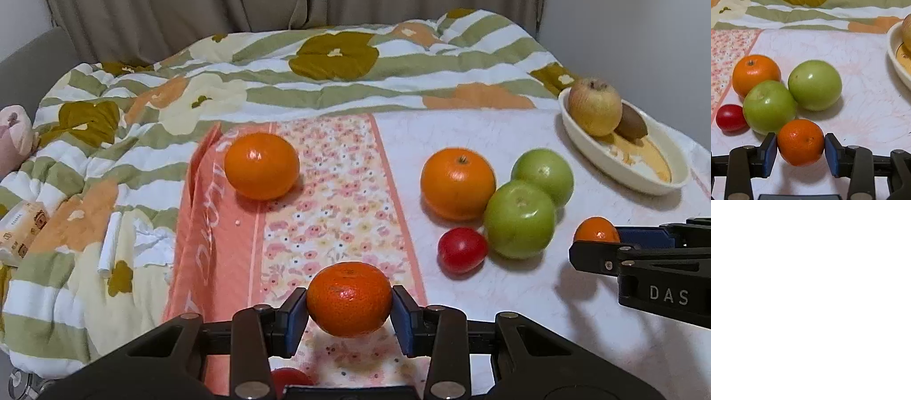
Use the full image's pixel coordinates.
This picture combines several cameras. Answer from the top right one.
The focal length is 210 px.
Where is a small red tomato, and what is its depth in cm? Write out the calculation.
Location: (731, 118)
Opposite edges: (726, 104), (734, 131)
Apparent size = sqrt((734 - 726)^2 + (131 - 104)^2) = 28 px
Physical size ≈ 3.0 cm
Depth = focal length * physical size / apparent size = 210 * 3.0 / 28 = 22.5 cm
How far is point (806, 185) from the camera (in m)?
0.174
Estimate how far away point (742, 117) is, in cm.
21.6
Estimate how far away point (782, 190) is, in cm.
17.3
